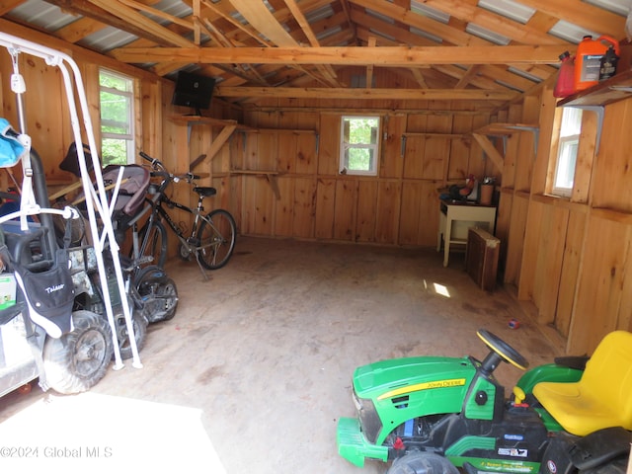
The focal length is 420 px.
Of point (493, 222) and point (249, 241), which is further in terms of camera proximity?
point (249, 241)

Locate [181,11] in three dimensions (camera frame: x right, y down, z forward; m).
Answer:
(-1.23, -2.06, 3.83)

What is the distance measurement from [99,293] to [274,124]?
530cm

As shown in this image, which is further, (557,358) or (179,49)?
(179,49)

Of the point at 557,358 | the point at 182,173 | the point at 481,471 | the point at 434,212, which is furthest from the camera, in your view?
the point at 434,212

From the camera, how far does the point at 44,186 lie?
7.36 feet

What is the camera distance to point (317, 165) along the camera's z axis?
7301 mm

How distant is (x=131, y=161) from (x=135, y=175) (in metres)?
1.45

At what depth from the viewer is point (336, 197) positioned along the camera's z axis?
734 centimetres

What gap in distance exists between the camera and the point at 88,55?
3.73 m

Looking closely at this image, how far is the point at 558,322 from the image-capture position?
3.39m

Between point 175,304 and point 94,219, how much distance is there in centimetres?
129

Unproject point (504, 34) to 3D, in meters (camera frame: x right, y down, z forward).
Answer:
(1.51, -1.63, 3.38)

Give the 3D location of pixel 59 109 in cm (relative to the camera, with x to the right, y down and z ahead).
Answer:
(-211, -105, 347)

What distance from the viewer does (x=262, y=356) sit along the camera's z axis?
293 centimetres

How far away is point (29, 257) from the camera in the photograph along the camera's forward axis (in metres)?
2.14

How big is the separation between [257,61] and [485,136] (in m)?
3.38

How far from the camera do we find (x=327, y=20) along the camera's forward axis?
17.0 feet

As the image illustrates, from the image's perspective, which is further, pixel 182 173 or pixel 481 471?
pixel 182 173

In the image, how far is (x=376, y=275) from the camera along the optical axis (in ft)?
17.2

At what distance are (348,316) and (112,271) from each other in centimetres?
197

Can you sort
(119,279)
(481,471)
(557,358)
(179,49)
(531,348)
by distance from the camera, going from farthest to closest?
(179,49) > (531,348) > (119,279) > (557,358) > (481,471)

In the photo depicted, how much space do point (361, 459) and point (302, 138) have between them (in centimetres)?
617
